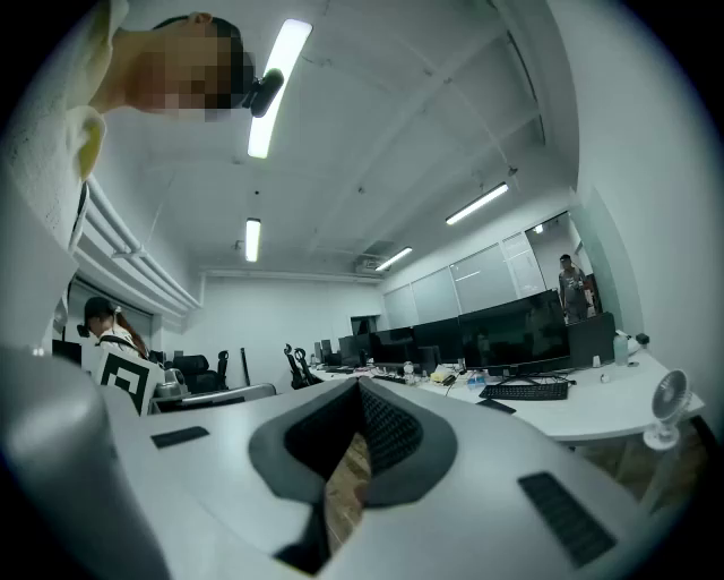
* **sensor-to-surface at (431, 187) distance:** 2.58 metres
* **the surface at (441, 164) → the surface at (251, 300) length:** 4.66 metres
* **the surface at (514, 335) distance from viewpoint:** 0.73 metres
